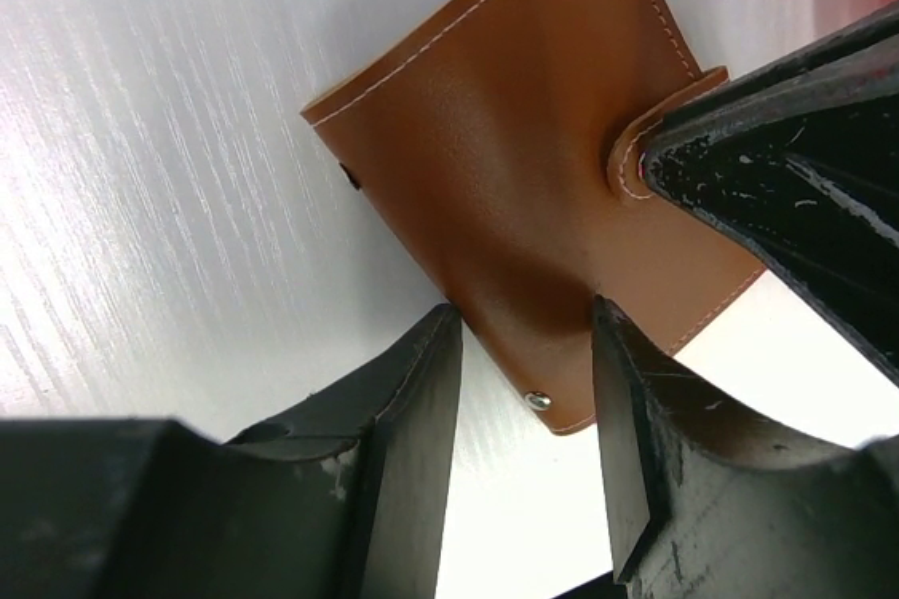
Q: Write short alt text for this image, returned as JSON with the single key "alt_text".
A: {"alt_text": "Scuffed dark gripper fingers over a brown leather-like case on a pale surface"}
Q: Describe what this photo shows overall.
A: A brown leather-like item with pale stitching and a small strap lies on a pale surface with a fine streaked texture. Two scuffed dark gripper fingers reach in from the bottom, and another worn black pointed part comes in from the right.
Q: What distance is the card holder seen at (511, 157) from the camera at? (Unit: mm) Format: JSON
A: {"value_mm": 133}
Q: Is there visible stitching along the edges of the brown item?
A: Yes, a line of stitching runs along some of its edges.
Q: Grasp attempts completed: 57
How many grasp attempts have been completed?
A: 57 grasp attempts have been completed.
